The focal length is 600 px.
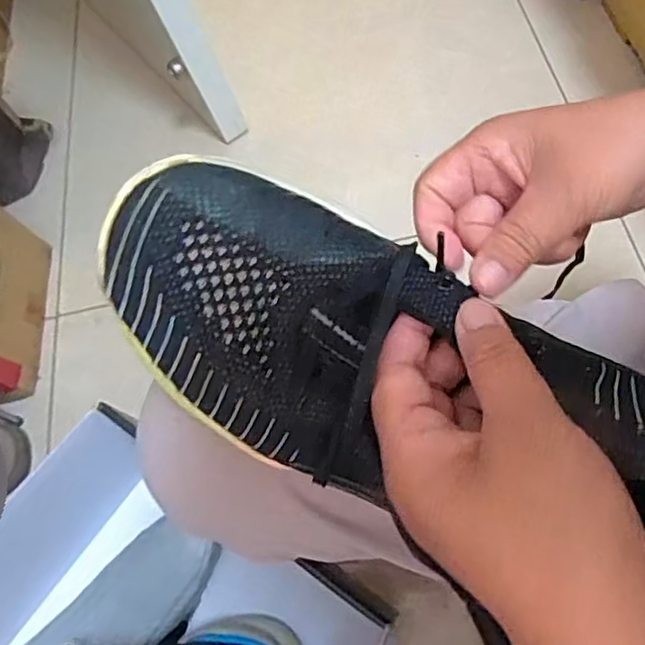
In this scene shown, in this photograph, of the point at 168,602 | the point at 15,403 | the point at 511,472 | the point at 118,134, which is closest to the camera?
the point at 511,472

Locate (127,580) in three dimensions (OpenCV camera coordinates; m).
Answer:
(-0.140, 0.188, 0.520)

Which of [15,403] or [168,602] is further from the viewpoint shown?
[15,403]

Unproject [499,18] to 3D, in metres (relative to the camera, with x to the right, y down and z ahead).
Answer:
(0.305, -0.525, 0.924)

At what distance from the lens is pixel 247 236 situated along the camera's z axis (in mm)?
224

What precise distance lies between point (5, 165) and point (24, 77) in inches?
9.36

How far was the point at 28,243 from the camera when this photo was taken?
865 millimetres

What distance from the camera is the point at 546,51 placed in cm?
87.8

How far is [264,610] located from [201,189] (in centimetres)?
37.1

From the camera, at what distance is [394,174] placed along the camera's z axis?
880 mm

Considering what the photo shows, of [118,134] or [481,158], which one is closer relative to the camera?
[481,158]

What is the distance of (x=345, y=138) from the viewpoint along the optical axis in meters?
0.89

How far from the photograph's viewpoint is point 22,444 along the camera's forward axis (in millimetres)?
817

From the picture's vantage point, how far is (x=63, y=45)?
1.04 meters

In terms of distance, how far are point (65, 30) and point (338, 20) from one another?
0.48 m

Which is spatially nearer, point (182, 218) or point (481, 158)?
point (182, 218)

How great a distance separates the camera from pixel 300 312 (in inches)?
8.98

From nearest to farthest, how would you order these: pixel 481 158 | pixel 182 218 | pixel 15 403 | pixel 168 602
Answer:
pixel 182 218, pixel 481 158, pixel 168 602, pixel 15 403

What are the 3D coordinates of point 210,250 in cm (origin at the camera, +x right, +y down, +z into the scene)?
(-3.8, -2.8, 22.4)

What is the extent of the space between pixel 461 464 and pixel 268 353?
8.4cm

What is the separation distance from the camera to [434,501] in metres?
0.19

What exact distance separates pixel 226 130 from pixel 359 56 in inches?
9.90

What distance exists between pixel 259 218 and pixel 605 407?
144 mm
